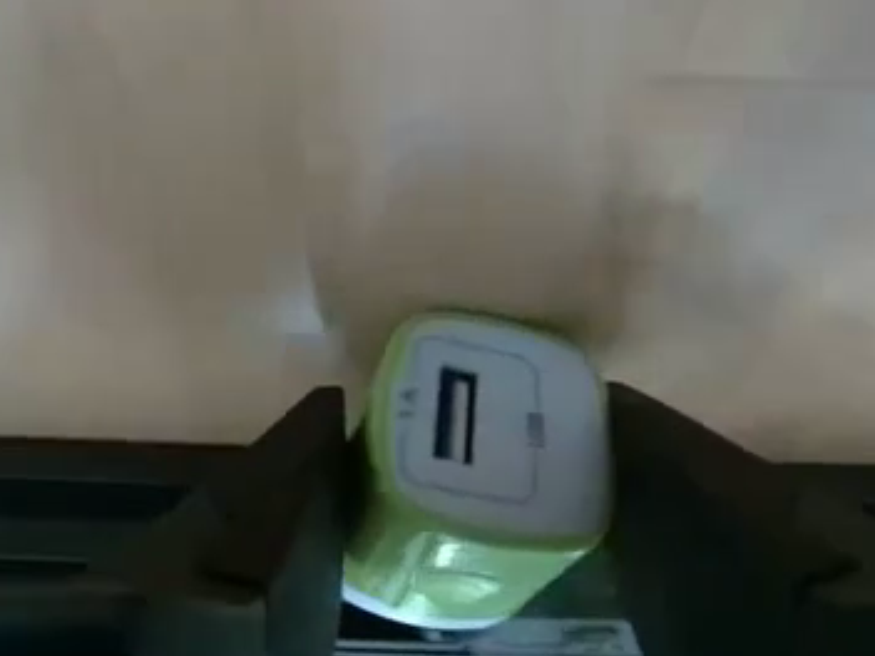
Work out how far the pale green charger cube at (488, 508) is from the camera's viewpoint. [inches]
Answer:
Estimated at 3.5 in.
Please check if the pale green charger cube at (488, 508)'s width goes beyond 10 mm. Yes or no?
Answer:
Yes
